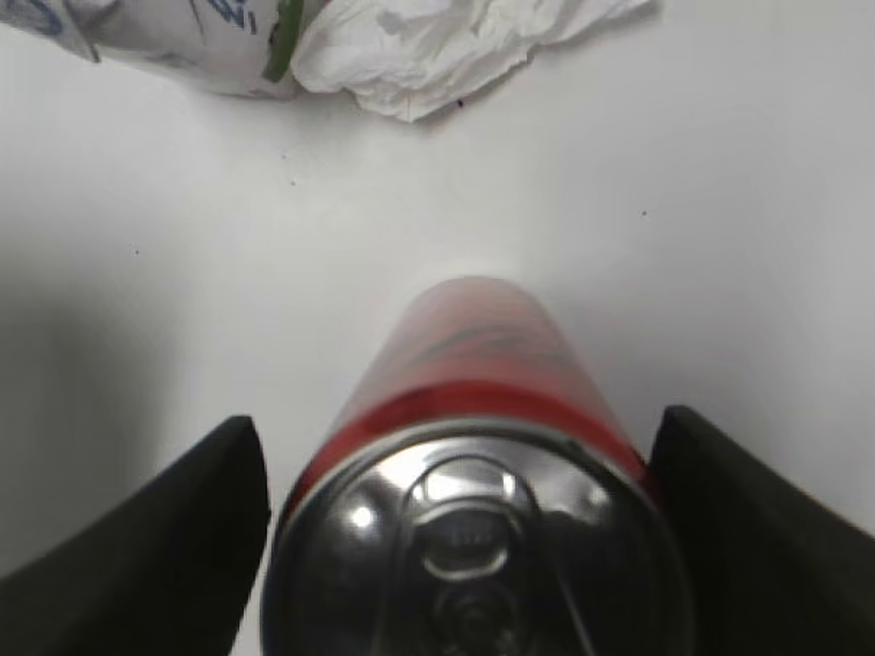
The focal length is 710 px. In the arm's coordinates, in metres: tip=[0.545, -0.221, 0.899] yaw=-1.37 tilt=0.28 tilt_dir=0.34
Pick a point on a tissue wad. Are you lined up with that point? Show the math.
Tissue wad: pixel (411, 57)
Spot straight below the gripper: (460, 471)
Error right in the picture ≈ -0.015 m
Error up in the picture ≈ 0.084 m
Picture right, in the arm's axes = (cos(yaw), sin(yaw)) = (cos(-1.37), sin(-1.37)) = (0.199, -0.980)
Picture up, in the arm's axes = (-sin(yaw), cos(yaw)) = (0.980, 0.199)
Move = error right · picture right + error up · picture up = -0.015 · (0.199, -0.980) + 0.084 · (0.980, 0.199) = (0.079, 0.031) m
New position = tip + move = (0.545, -0.221) + (0.079, 0.031) = (0.624, -0.190) m
Length of the move = √(0.079² + 0.031²) = 0.085 m
Lined up (within 0.02 m)? 0.085 ≥ 0.02, so no
